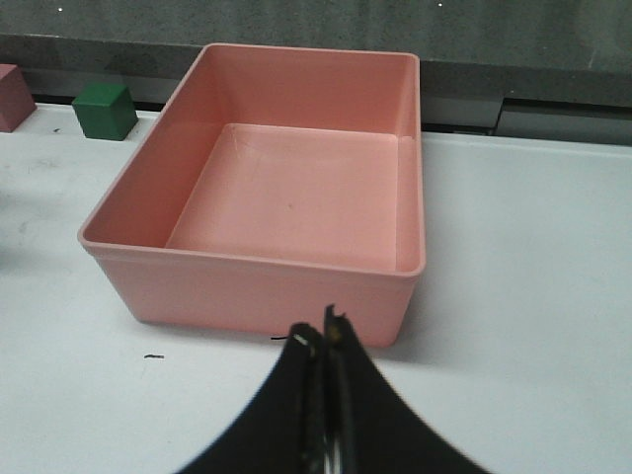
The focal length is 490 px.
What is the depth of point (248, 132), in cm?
59.9
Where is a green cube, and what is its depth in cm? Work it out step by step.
Pixel: (104, 106)
Edges: (95, 83), (114, 140)
Apparent size = √((114 - 95)² + (140 - 83)²) = 60 px
True size ≈ 7.2 cm
Distance from the camera = focal length × true size / apparent size = 490 × 7.2 / 60 = 58.8 cm
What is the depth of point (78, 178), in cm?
54.4
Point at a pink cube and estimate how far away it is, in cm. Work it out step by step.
Pixel: (16, 101)
Edges: (17, 67), (17, 125)
Apparent size = 125 - 67 = 58 px
True size ≈ 7.1 cm
Distance from the camera = focal length × true size / apparent size = 490 × 7.1 / 58 = 60.0 cm
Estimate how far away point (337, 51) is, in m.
0.530
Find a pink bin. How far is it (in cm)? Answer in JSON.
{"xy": [264, 206], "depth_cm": 50.2}
